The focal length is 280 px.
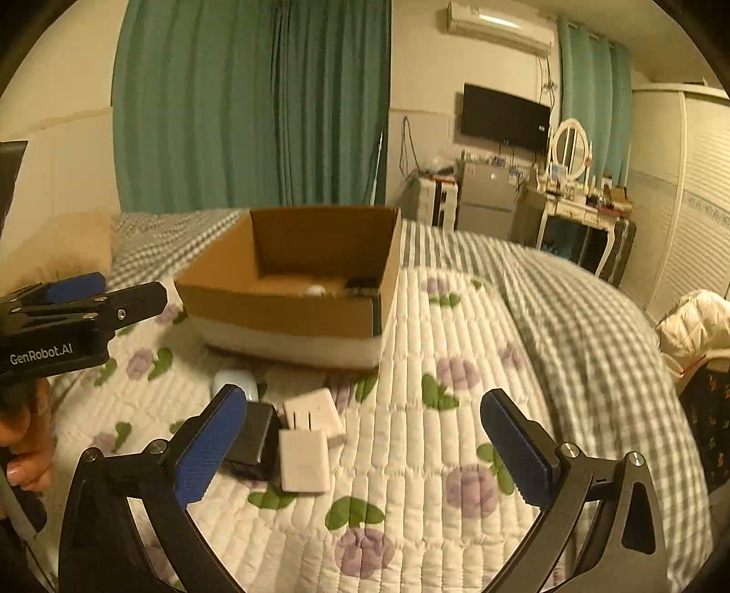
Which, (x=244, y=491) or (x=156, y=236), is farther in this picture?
(x=156, y=236)

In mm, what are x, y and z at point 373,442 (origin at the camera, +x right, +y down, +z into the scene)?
(8, 121, 231)

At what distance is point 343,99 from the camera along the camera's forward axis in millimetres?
1794

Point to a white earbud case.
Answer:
(235,381)

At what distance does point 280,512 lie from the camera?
17.7cm

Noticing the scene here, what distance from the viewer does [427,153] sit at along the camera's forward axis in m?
1.921

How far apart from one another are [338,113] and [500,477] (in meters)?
2.406

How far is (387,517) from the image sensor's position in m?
0.172

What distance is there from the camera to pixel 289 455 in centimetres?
19.5

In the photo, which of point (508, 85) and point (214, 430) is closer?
point (214, 430)

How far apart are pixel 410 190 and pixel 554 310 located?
1.928m

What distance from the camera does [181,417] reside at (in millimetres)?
232

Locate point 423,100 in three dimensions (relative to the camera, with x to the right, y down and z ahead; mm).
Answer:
(448, -1583, 1704)

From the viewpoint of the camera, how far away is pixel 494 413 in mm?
90

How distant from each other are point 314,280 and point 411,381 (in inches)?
8.58

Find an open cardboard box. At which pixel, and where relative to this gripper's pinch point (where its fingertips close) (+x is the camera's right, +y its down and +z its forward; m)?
(283, 315), offset (-0.072, -0.029, 0.109)

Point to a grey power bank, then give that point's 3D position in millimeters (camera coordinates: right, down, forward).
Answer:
(253, 438), at (-94, 112, 208)

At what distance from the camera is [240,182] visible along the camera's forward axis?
1.620 metres

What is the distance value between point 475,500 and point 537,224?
2089 millimetres

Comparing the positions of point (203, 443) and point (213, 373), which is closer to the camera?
point (203, 443)
